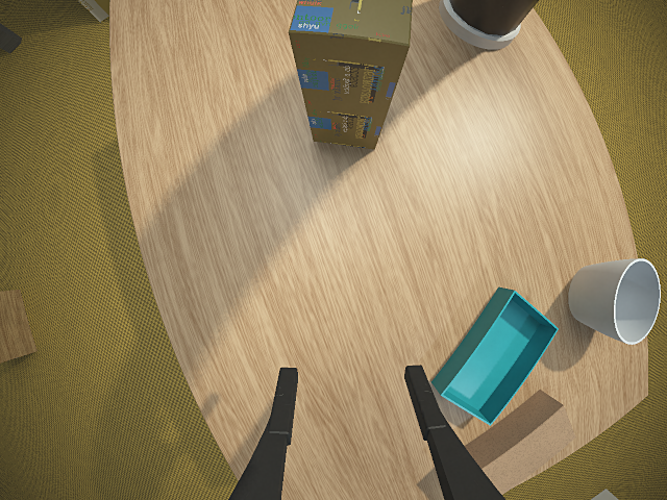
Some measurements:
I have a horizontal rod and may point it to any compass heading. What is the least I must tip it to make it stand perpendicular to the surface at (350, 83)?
0°
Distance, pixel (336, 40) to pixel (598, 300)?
276 millimetres
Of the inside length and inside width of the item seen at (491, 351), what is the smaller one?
60 millimetres
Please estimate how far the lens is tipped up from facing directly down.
1°
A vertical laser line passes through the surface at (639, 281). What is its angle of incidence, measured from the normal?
85°
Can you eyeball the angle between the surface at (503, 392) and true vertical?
0°
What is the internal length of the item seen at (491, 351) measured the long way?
101 millimetres
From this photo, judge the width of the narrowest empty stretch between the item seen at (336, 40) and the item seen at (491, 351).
163 millimetres
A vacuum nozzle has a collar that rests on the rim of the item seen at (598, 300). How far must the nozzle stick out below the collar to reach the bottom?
71 millimetres
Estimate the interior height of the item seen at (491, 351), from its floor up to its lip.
28 millimetres
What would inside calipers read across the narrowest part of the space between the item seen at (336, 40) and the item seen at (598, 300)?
225 millimetres
